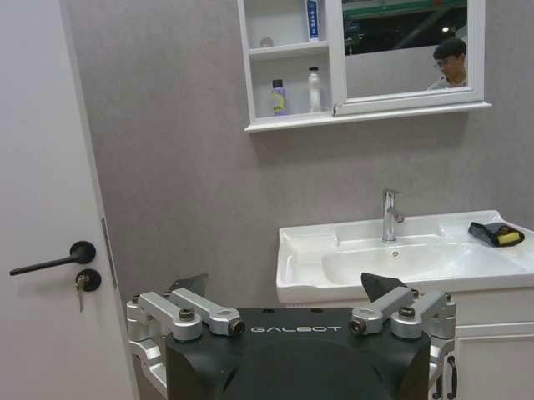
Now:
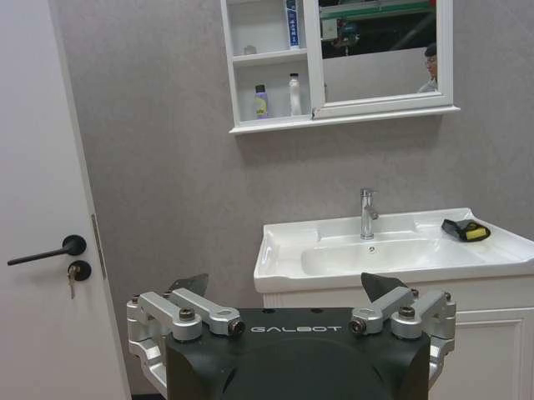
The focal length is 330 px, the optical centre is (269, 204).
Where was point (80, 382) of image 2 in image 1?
out of view
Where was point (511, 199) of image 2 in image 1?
out of view
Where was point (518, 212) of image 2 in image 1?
out of view
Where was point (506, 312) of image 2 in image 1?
out of view
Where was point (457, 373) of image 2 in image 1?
out of view
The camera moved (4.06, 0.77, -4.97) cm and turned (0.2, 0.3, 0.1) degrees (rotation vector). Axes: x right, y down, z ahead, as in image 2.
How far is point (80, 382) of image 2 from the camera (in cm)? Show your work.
Same point in image 1: out of view, so can't triangulate
Depth: about 20.2 cm
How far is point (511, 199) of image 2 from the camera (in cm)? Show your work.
Same point in image 1: out of view, so can't triangulate
Depth: about 22.6 cm
